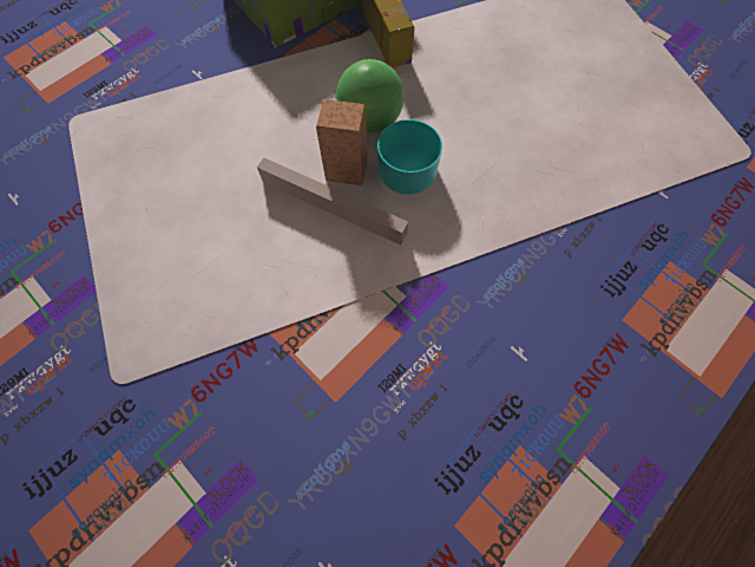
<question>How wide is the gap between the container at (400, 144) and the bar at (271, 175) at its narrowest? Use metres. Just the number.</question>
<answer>0.030</answer>
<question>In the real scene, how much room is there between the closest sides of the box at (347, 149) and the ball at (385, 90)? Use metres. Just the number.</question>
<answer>0.014</answer>
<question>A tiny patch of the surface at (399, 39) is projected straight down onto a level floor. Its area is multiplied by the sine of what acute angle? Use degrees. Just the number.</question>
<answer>0</answer>
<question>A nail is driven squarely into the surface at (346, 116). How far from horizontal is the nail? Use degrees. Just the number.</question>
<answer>90</answer>
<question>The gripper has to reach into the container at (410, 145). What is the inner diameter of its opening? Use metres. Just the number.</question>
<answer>0.048</answer>
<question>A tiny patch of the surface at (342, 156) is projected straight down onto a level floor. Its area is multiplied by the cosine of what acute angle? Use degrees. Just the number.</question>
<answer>90</answer>
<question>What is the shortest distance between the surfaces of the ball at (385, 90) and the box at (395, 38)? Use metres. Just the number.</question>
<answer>0.035</answer>
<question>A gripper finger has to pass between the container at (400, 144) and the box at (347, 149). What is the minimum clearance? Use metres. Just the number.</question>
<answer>0.009</answer>
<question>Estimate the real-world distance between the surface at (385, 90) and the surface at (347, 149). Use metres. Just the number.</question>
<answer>0.059</answer>
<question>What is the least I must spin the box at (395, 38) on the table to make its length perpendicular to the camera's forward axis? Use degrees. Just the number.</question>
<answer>71</answer>
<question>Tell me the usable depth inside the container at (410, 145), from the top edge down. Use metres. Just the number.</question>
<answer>0.028</answer>
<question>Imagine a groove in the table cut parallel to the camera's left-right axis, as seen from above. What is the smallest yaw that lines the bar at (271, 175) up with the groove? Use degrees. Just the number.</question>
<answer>27</answer>
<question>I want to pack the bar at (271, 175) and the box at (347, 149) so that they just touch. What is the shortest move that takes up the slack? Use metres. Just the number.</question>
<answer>0.014</answer>
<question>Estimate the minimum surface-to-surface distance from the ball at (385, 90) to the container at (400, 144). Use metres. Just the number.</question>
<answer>0.007</answer>
